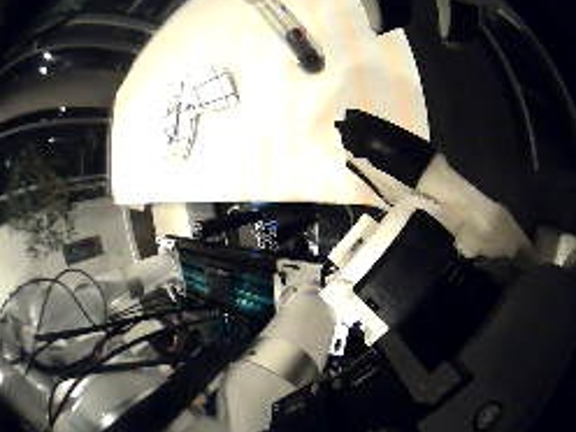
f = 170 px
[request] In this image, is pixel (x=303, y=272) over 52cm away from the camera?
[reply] no
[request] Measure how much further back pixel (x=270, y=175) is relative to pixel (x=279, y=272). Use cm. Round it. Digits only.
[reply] 5
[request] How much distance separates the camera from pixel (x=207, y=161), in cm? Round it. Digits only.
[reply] 43
